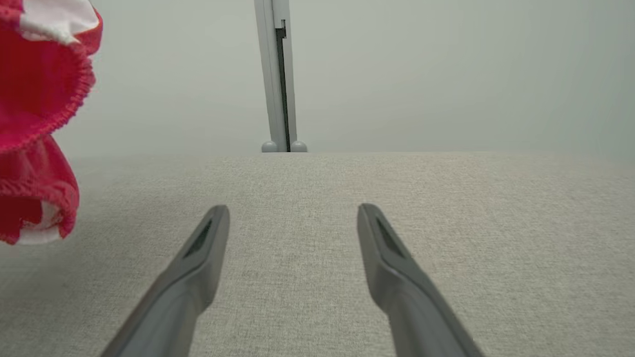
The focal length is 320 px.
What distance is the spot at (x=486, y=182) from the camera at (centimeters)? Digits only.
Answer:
35
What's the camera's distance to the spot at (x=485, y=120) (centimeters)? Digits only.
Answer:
71
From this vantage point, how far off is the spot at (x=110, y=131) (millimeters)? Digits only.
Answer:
759
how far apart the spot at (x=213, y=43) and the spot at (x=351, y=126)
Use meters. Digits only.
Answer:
0.35
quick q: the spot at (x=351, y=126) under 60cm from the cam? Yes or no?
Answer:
No
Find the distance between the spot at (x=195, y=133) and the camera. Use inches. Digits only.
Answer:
30
